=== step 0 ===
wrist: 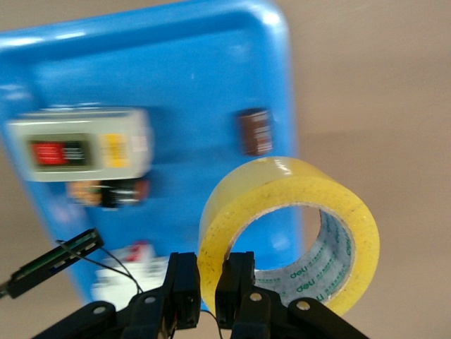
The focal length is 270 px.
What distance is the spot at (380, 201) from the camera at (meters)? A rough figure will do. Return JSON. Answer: {"value_m": 0.32}
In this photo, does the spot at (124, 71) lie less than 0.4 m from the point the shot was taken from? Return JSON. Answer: {"value": true}
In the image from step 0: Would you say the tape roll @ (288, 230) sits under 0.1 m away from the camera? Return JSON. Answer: {"value": false}
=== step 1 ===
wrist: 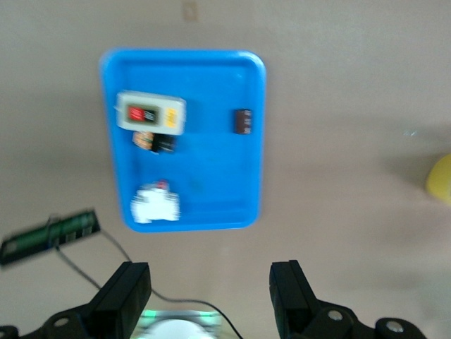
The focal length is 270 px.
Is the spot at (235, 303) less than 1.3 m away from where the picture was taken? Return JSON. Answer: {"value": true}
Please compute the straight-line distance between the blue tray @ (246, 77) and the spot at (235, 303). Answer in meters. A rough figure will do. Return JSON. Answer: {"value_m": 0.52}
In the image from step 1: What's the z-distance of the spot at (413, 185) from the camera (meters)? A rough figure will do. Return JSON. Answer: {"value_m": 0.59}
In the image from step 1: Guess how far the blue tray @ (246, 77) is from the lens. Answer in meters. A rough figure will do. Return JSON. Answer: {"value_m": 0.48}
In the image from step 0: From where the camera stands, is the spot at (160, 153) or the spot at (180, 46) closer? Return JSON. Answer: {"value": "spot at (180, 46)"}
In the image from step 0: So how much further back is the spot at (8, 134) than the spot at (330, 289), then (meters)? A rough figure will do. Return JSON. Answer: {"value_m": 0.09}
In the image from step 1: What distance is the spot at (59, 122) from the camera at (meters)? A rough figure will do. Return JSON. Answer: {"value_m": 0.47}
